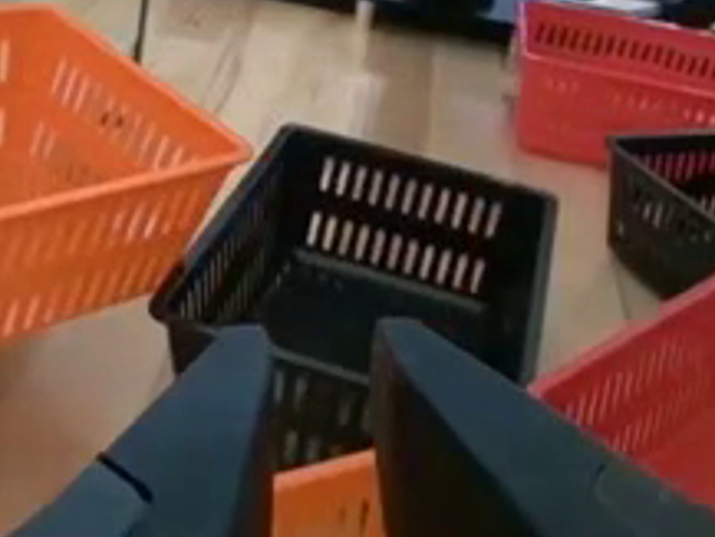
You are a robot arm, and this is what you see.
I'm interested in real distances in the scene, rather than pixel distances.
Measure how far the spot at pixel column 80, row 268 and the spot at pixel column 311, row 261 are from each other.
Somewhere around 5.9 inches.
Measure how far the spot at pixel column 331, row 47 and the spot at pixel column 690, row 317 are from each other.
Somewhere around 15.1 inches.
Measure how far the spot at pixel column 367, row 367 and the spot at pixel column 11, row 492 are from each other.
Somewhere around 5.9 inches.
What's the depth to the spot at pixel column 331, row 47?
Looks like 28.0 inches.
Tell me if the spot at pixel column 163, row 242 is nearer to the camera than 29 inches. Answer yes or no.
yes
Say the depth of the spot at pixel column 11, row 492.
I'd say 12.9 inches.
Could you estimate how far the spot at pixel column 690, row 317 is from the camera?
15.4 inches or so.
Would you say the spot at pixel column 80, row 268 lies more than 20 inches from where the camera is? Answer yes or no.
no
